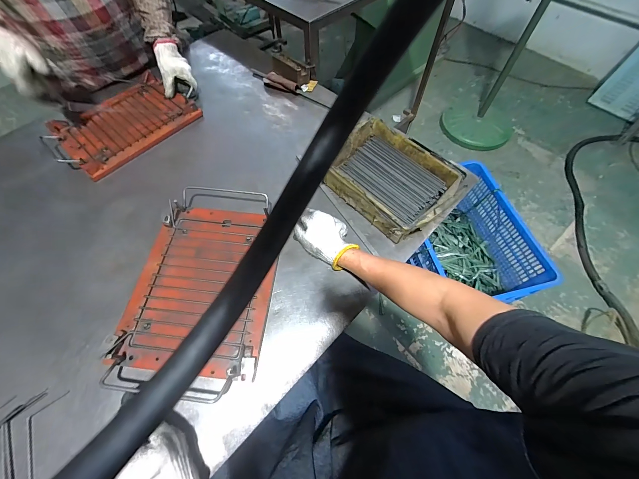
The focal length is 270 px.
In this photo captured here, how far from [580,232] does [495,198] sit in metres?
0.575

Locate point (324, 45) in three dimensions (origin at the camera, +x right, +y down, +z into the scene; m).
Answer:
(0.035, -1.473, 2.036)

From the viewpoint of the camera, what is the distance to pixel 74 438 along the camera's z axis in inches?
15.54

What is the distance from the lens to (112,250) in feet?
1.697

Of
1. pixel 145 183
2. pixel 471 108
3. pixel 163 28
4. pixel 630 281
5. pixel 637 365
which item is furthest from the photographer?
pixel 471 108

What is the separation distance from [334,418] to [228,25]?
2634mm

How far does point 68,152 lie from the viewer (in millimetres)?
648

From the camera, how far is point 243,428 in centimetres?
40.2

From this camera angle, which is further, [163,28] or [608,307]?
[608,307]

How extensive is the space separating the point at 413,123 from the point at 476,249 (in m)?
1.010

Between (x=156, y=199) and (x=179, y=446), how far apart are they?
45.1 cm

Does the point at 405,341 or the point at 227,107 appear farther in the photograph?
the point at 405,341

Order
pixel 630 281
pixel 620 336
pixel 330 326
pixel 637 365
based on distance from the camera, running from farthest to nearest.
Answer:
pixel 630 281, pixel 620 336, pixel 330 326, pixel 637 365

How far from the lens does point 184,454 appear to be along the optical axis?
13.99 inches

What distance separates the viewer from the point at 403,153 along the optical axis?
1.918 ft

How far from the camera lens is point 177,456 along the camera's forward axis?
0.348 m

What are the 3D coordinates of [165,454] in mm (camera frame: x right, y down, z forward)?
(-195, 273, 340)

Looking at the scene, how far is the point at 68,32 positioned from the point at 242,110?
0.417m

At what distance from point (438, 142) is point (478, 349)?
167.4 centimetres

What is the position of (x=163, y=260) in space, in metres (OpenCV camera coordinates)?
(-0.295, 0.040, 0.506)

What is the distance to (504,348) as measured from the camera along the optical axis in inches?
9.85

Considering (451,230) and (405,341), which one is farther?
(451,230)

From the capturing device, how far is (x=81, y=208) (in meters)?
0.572
